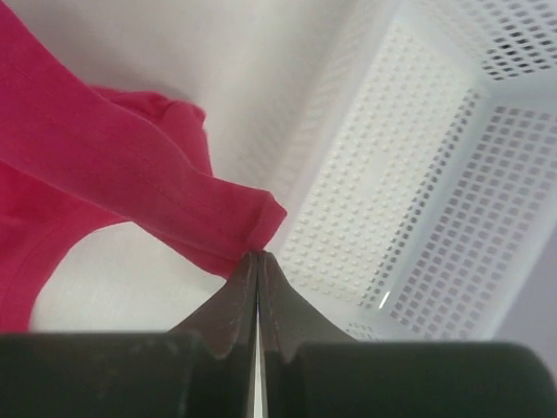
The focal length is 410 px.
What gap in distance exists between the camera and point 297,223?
1.265ft

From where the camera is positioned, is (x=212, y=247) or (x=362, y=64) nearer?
(x=212, y=247)

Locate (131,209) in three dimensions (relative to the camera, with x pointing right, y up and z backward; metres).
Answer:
(-0.061, 0.000, -0.166)

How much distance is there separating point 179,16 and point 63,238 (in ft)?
0.60

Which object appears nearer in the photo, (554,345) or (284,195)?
(284,195)

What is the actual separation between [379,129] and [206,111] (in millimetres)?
171

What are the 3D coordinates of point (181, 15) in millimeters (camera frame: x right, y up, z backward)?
(-71, 141, -296)

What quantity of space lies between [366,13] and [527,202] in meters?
0.24

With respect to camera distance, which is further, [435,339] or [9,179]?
[435,339]

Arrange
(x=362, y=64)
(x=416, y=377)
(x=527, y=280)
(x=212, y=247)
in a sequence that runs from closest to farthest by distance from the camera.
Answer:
(x=416, y=377), (x=212, y=247), (x=362, y=64), (x=527, y=280)

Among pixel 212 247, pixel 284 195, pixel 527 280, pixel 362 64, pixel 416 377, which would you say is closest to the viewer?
pixel 416 377

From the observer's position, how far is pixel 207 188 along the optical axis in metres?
0.16

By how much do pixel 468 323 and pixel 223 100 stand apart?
30.6 cm

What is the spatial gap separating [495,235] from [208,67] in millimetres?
311

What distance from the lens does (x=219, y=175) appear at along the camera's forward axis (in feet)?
1.12

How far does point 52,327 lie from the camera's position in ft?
1.02

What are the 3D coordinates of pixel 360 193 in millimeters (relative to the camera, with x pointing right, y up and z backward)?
(80, 15, -407)

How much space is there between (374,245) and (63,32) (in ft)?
1.10

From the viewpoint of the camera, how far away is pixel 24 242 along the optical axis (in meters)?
0.28

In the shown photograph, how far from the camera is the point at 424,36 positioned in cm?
38.8

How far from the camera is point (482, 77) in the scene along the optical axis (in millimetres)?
425

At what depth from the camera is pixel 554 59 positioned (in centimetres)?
37.2

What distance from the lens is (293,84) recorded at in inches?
13.67
